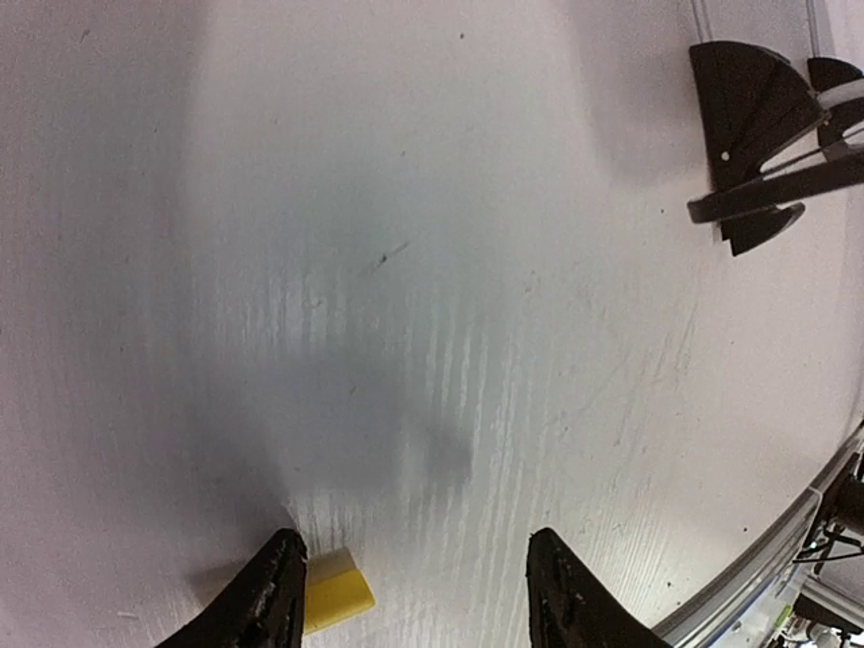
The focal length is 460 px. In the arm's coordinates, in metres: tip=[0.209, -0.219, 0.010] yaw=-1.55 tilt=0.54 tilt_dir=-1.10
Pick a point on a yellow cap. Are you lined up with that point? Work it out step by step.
Yellow cap: at (334, 594)
Spot straight below the gripper: (393, 514)
Error right in the picture ~ -0.019 m
Error up in the picture ~ -0.017 m
Picture right, in the arm's axes = (cos(yaw), sin(yaw)) = (cos(-1.55), sin(-1.55)) = (0.021, -1.000)
Picture up, in the arm's axes = (-sin(yaw), cos(yaw)) = (1.000, 0.021)
Move = error right * picture right + error up * picture up = -0.019 * (0.021, -1.000) + (-0.017) * (1.000, 0.021) = (-0.017, 0.019) m
Goal = tip + move = (0.209, -0.219) + (-0.017, 0.019) = (0.192, -0.200) m
Length of the move = sqrt((-0.017)**2 + 0.019**2) = 0.025 m
Lined up (within 0.02 m)? 0.025 >= 0.02, so no
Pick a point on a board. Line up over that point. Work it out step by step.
Board: at (594, 284)
Spot straight below the gripper: (393, 514)
Error right in the picture ~ 0.060 m
Error up in the picture ~ 0.053 m
Picture right, in the arm's axes = (cos(yaw), sin(yaw)) = (cos(-1.55), sin(-1.55)) = (0.021, -1.000)
Picture up, in the arm's axes = (-sin(yaw), cos(yaw)) = (1.000, 0.021)
Move = error right * picture right + error up * picture up = 0.060 * (0.021, -1.000) + 0.053 * (1.000, 0.021) = (0.054, -0.059) m
Goal = tip + move = (0.209, -0.219) + (0.054, -0.059) = (0.263, -0.278) m
Length of the move = sqrt(0.054**2 + (-0.059)**2) = 0.080 m
Already lined up (within 0.02 m)? 0.080 >= 0.02, so no
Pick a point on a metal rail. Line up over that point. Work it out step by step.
Metal rail: at (763, 574)
Spot straight below the gripper: (393, 514)
Error right in the picture ~ 0.345 m
Error up in the picture ~ -0.225 m
Picture right, in the arm's axes = (cos(yaw), sin(yaw)) = (cos(-1.55), sin(-1.55)) = (0.021, -1.000)
Picture up, in the arm's axes = (-sin(yaw), cos(yaw)) = (1.000, 0.021)
Move = error right * picture right + error up * picture up = 0.345 * (0.021, -1.000) + (-0.225) * (1.000, 0.021) = (-0.218, -0.350) m
Goal = tip + move = (0.209, -0.219) + (-0.218, -0.350) = (-0.009, -0.569) m
Length of the move = sqrt((-0.218)**2 + (-0.350)**2) = 0.412 m
Already lined up (within 0.02 m)? 0.412 >= 0.02, so no
